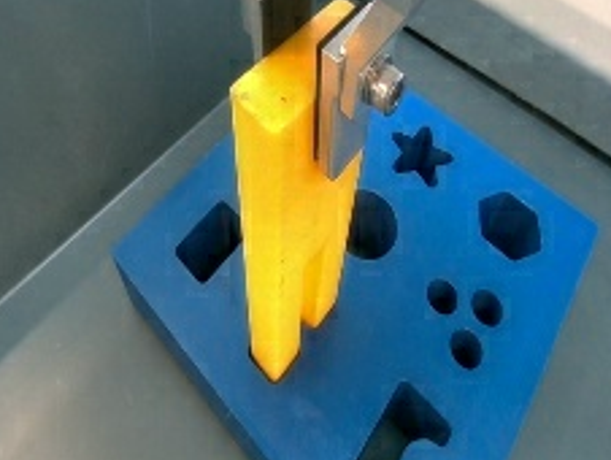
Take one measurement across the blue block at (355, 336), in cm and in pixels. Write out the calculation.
Actual span ≈ 23.2 cm
Opposite edges: (247, 444), (521, 171)
Apparent span = √((521 - 247)² + (444 - 171)²) = 387 px
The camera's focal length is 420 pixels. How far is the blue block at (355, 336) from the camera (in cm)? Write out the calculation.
Depth = focal length × actual span / apparent span = 420 × 23.2 / 387 = 25.2 cm
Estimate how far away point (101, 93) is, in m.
0.314
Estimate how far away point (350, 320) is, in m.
0.244
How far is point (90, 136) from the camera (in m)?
0.316
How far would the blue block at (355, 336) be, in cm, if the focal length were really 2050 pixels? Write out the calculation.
Depth = focal length × actual span / apparent span = 2050 × 23.2 / 387 = 122.9 cm
